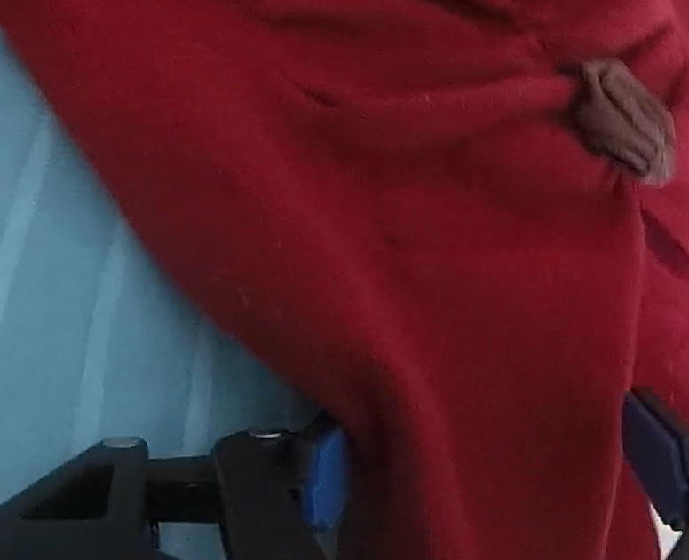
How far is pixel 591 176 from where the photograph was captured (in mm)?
173

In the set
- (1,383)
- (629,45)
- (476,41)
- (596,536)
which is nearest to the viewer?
(1,383)

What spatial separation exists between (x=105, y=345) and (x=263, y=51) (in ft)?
0.248

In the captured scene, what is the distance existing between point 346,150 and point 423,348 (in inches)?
1.91

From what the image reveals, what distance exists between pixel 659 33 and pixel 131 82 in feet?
0.645

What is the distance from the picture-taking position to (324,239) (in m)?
0.140

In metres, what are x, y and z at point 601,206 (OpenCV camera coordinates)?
(0.069, -0.020, 0.172)

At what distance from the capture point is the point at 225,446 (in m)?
0.102

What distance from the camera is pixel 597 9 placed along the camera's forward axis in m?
0.208

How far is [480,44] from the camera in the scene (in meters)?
0.178

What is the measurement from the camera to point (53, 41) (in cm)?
13.2

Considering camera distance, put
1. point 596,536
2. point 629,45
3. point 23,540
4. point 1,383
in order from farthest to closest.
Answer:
point 629,45 > point 596,536 > point 1,383 > point 23,540

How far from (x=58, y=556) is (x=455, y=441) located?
0.096 m

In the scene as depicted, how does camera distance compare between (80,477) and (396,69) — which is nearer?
(80,477)

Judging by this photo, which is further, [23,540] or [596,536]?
[596,536]

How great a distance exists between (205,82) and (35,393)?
0.073 m

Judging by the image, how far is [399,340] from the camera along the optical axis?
0.144 meters

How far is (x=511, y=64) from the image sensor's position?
7.05 inches

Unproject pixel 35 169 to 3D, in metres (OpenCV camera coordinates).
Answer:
(-0.068, -0.023, 0.133)

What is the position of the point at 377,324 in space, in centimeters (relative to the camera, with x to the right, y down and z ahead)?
(0.7, 0.9, 13.8)

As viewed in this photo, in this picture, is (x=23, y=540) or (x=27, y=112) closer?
(x=23, y=540)

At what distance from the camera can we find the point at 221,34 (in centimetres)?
14.7

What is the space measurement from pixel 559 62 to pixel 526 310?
0.085 meters
